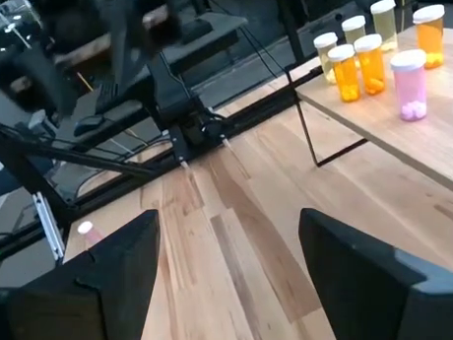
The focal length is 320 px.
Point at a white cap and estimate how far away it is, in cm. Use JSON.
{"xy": [430, 13], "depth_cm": 33.0}
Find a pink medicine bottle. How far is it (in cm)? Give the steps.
Position in the image: (409, 59)
Edges: (408, 50), (409, 120)
Size in the image = √((409 − 408)² + (120 − 50)²) = 70 px
Physical size ≈ 6.4 cm
Distance = focal length × physical size ÷ size in the image = 320 × 6.4 ÷ 70 = 29.3 cm
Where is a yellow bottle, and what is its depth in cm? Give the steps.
Position in the image: (341, 54)
Edges: (339, 45), (355, 99)
Size in the image = √((355 − 339)² + (99 − 45)²) = 56 px
Physical size ≈ 6.4 cm
Distance = focal length × physical size ÷ size in the image = 320 × 6.4 ÷ 56 = 36.6 cm
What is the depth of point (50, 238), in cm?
67.5
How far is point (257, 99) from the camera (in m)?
0.840
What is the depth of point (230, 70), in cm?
362.5
